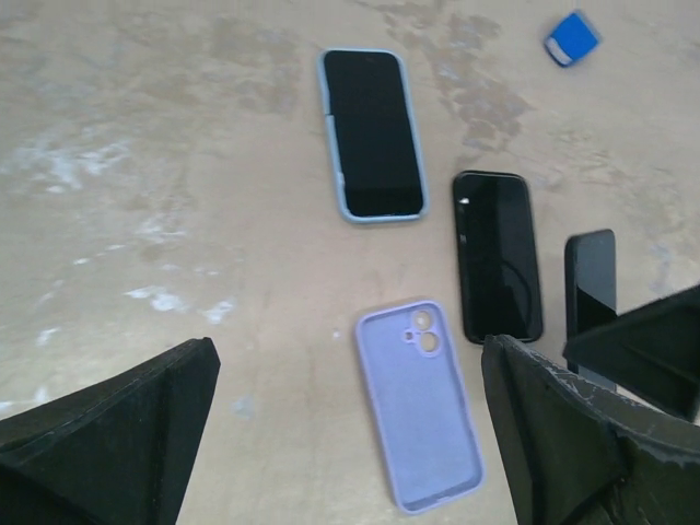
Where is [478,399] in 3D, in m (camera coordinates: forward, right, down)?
(0.380, 0.106, 0.113)

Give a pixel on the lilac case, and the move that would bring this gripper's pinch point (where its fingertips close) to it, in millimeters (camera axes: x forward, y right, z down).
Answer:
(419, 408), offset (217, 54, 88)

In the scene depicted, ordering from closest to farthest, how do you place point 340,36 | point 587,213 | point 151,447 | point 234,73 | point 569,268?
point 151,447 < point 569,268 < point 234,73 < point 340,36 < point 587,213

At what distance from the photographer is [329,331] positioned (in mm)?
359

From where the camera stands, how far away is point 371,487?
344 mm

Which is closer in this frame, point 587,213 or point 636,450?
point 636,450

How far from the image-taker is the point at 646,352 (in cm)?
25.7

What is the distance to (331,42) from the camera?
16.12 inches

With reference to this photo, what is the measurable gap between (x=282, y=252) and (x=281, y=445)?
14.0cm

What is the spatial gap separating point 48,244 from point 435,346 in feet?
0.943

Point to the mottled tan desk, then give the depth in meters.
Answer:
(70, 164), 0.335 meters

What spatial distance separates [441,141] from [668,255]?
27.3 cm

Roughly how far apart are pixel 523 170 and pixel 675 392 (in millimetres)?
249

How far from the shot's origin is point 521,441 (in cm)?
11.4

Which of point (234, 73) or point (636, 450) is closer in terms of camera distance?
point (636, 450)

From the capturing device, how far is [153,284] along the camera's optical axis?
0.333 meters

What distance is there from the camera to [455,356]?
38.1cm

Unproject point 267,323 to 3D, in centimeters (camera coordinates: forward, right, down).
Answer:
(34.8, -6.0, 4.5)

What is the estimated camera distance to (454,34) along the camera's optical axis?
1.467ft
